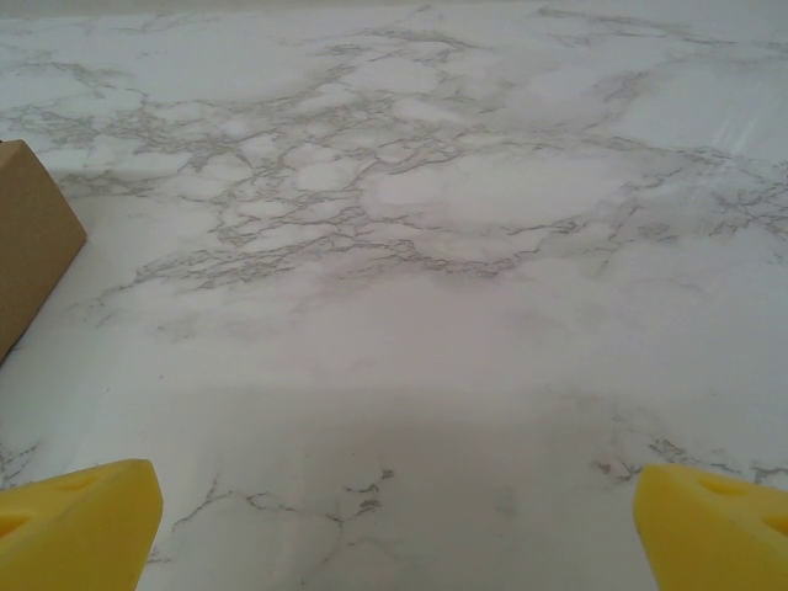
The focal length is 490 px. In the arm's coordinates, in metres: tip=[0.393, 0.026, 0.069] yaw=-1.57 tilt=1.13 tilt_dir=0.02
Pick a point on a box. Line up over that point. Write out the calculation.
Box: at (27, 235)
Where the gripper would land: (405, 554)
Error right in the image ≈ -0.144 m
Error up in the image ≈ 0.105 m
Image right, in the arm's axes = (cos(yaw), sin(yaw)) = (cos(-1.57), sin(-1.57)) = (0.001, -1.000)
Image up, in the arm's axes = (-sin(yaw), cos(yaw)) = (1.000, 0.001)
Move = error right × image right + error up × image up = -0.144 × (0.001, -1.000) + 0.105 × (1.000, 0.001) = (0.105, 0.144) m
Goal = tip + move = (0.393, 0.026) + (0.105, 0.144) = (0.498, 0.170) m
Length of the move = √(0.105² + 0.144²) = 0.178 m
Lined up to begin with (within 0.02 m)? 0.178 ≥ 0.02, so no
